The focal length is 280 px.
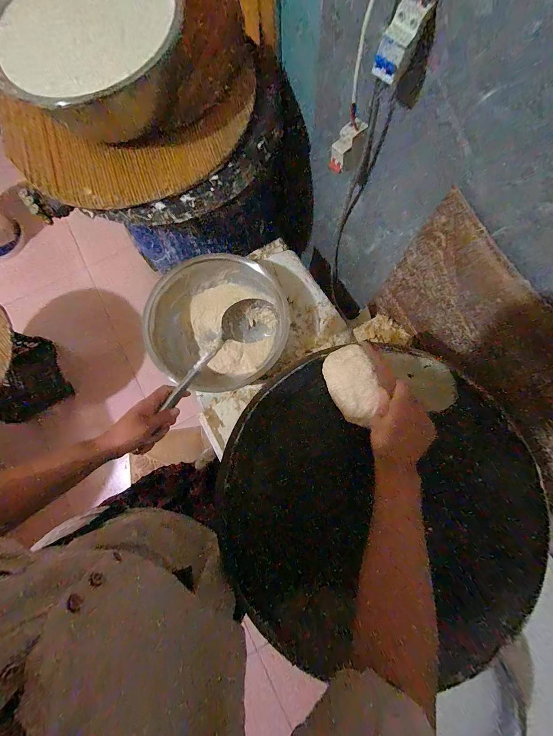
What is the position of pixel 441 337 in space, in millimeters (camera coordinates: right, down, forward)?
(391, -72, 660)

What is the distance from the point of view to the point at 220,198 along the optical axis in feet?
2.31

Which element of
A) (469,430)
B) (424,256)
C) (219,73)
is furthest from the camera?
(219,73)

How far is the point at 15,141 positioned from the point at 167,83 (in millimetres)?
426

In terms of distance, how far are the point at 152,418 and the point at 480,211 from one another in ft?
2.04

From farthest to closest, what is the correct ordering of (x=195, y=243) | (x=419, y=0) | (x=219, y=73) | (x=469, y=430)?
(x=195, y=243)
(x=219, y=73)
(x=469, y=430)
(x=419, y=0)

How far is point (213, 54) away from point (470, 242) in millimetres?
717

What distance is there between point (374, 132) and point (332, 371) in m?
0.49

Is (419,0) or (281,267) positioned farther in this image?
(281,267)

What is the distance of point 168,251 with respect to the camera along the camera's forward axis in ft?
3.08

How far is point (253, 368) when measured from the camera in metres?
0.80

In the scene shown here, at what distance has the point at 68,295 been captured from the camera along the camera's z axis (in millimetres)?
1487

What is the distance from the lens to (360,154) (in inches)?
23.97

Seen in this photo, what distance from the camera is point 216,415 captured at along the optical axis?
79.6 centimetres

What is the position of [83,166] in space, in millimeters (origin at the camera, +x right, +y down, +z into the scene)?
(-521, -547, 755)

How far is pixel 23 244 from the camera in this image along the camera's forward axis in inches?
59.41

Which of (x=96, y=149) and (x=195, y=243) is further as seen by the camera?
(x=195, y=243)

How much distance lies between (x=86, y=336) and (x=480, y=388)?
69.66 inches

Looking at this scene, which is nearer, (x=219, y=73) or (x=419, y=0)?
(x=419, y=0)

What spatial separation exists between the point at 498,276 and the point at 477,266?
40mm

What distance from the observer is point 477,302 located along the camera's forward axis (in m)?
0.52

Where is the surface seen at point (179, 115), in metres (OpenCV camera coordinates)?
(-0.242, -0.631, 0.697)

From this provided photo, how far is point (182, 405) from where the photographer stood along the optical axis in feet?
4.30
